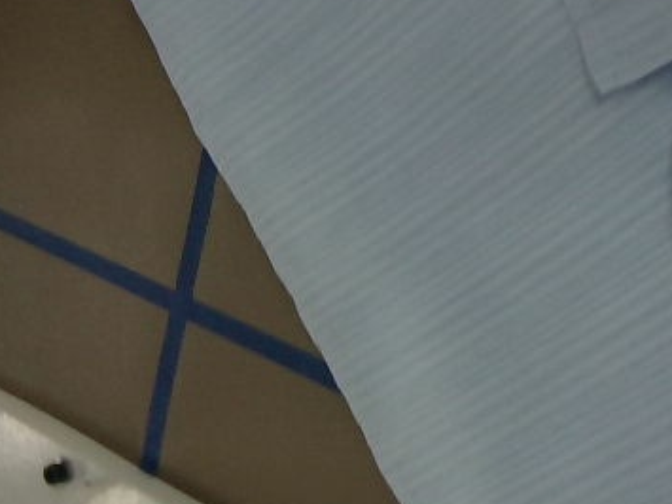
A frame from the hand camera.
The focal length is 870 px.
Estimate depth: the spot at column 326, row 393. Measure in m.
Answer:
0.357
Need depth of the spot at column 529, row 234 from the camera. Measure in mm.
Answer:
301
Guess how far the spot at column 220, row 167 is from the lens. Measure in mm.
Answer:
356
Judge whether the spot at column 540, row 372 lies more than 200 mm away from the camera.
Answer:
yep
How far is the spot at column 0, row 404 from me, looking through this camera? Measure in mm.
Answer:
445
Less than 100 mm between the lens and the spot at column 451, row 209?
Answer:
nope
